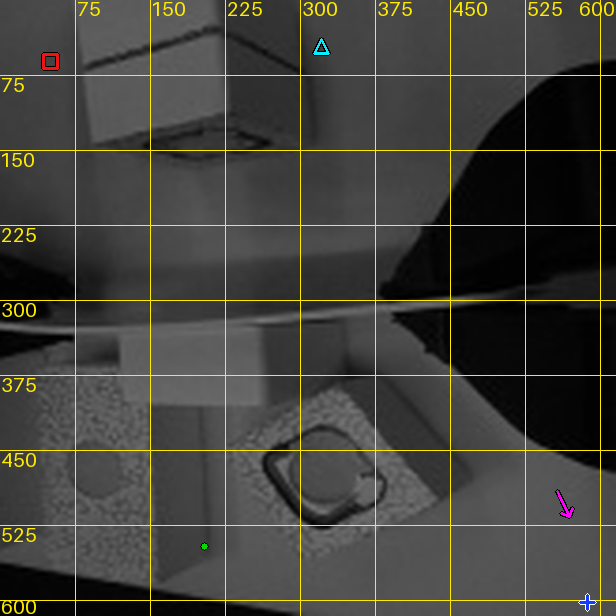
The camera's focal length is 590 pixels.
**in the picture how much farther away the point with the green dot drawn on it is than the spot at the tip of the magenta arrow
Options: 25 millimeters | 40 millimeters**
40 millimeters

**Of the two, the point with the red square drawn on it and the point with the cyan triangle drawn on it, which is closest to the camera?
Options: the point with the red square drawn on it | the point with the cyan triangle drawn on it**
the point with the cyan triangle drawn on it

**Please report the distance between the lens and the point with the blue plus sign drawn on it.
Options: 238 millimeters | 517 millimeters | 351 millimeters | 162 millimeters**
162 millimeters

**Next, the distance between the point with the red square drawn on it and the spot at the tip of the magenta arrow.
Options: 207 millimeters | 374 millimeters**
207 millimeters

